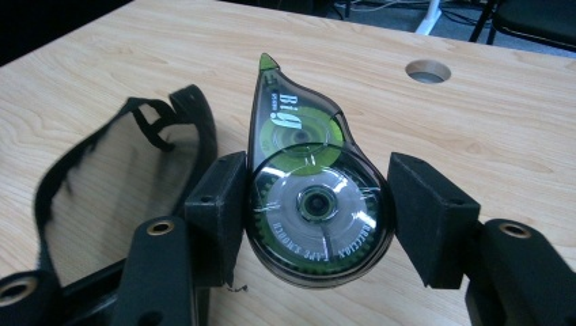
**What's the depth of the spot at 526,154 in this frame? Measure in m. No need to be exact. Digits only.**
0.25

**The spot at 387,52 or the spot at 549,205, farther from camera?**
spot at 387,52

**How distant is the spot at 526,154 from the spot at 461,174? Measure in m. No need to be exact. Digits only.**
0.06

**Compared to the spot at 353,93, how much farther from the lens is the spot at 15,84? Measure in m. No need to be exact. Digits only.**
0.07

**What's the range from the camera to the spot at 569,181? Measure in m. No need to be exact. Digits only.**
0.23

